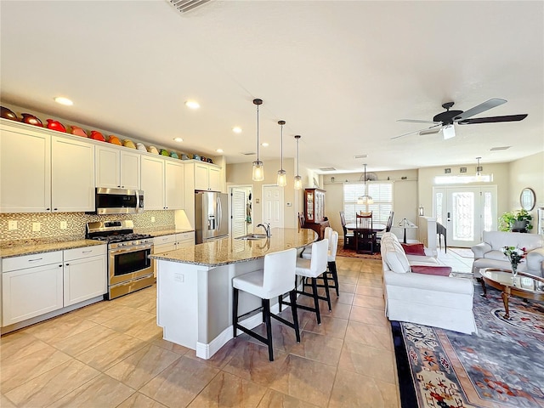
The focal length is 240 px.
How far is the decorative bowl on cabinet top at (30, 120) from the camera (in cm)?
294.5
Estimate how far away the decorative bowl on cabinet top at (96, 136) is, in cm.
366.6
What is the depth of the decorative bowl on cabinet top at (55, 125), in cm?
318.7
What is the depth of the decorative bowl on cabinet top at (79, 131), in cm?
342.6
